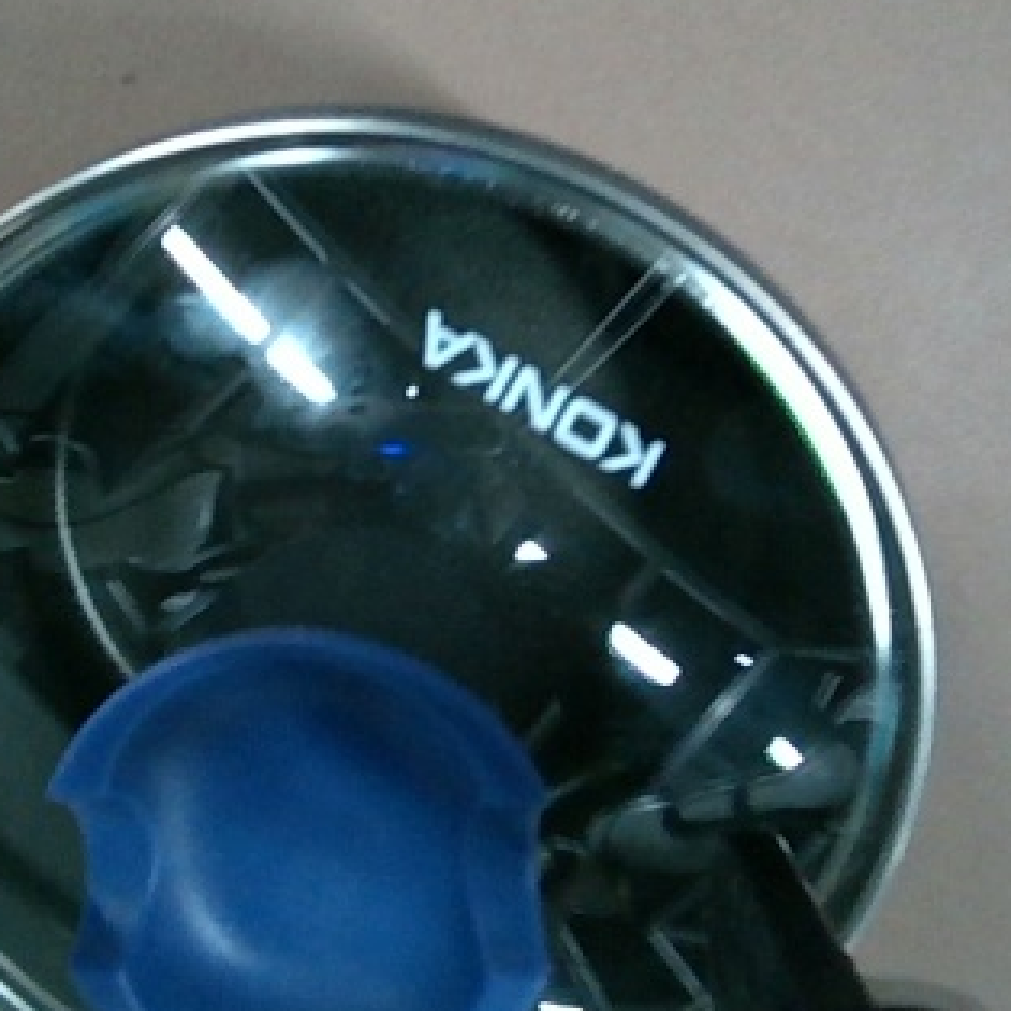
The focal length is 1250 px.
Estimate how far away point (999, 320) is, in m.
0.250
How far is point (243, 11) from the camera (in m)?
0.244
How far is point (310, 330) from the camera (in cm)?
17.8
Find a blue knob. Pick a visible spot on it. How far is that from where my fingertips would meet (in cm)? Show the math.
Where the fingertips would meet: at (347, 901), depth: about 16.4 cm
Blue knob: at (304, 867), depth: about 14.8 cm
Ahead = object depth - fingertip depth = 14.8 - 16.4 = -1.6 cm
Right of the fingertips: about -0.4 cm
Down from the fingertips: about -1.0 cm
Total distance = sqrt(ahead^2 + right^2 + down^2) = sqrt((-1.6)^2 + (-0.4)^2 + (-1.0)^2) = 1.9 cm
